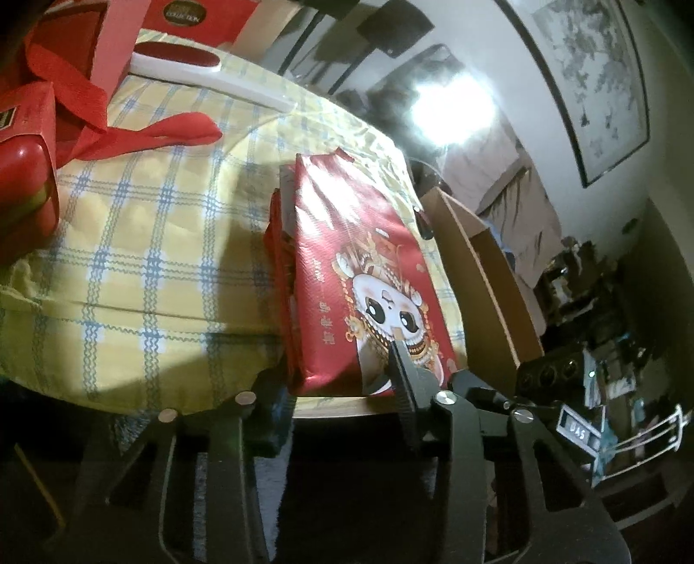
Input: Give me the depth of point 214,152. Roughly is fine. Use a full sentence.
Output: Seen from the camera, point 214,152 lies at a depth of 0.16 metres.
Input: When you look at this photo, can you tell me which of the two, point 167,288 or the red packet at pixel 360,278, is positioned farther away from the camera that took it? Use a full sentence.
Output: For point 167,288 versus the red packet at pixel 360,278, the deeper object is the red packet at pixel 360,278.
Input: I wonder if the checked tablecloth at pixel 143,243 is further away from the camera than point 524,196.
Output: No
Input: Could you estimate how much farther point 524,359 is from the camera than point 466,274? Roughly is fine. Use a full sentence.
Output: In this image, point 524,359 is behind point 466,274 by roughly 0.11 metres.
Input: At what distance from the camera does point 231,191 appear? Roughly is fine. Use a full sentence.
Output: Point 231,191 lies at roughly 0.15 metres from the camera.
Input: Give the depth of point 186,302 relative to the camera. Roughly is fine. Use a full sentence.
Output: Measured from the camera, point 186,302 is 0.11 metres away.
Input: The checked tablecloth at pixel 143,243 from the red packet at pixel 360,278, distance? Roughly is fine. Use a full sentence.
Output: The vector from the checked tablecloth at pixel 143,243 to the red packet at pixel 360,278 has a length of 0.12 metres.
